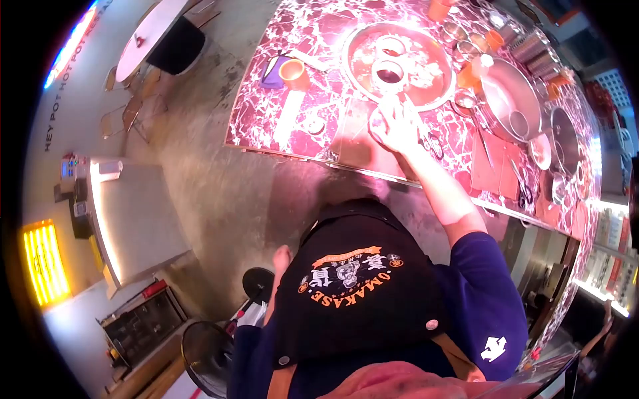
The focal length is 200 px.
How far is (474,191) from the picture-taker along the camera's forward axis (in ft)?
2.042

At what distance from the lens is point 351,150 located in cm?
64.4

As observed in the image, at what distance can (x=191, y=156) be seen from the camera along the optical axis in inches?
61.96

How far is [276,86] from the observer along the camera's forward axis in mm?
644

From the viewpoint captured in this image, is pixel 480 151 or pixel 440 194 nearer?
pixel 440 194

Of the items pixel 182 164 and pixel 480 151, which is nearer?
pixel 480 151

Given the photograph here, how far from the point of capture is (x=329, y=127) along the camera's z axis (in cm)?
64.5

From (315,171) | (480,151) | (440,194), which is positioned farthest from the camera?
(315,171)

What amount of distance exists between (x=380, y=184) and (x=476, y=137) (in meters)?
0.847

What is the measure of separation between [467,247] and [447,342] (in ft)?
0.606

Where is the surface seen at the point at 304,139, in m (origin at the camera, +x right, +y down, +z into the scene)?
(-0.106, -0.215, 0.661)

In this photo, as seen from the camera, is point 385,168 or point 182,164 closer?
point 385,168

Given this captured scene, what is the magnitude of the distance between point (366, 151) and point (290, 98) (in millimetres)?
330

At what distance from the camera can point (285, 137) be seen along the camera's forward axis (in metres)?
0.663

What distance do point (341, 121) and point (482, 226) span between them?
1.710 ft

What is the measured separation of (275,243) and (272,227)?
0.133 meters

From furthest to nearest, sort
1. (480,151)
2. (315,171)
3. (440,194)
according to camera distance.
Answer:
1. (315,171)
2. (480,151)
3. (440,194)

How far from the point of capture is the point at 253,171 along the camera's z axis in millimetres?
1518

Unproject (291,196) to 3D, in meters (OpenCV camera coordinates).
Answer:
(-0.325, -0.050, 1.481)

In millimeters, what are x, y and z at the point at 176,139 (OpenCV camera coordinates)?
(-1692, -672, 1599)

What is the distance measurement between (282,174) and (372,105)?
1.026 meters

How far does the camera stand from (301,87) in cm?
62.2

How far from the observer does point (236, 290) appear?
1.602 metres
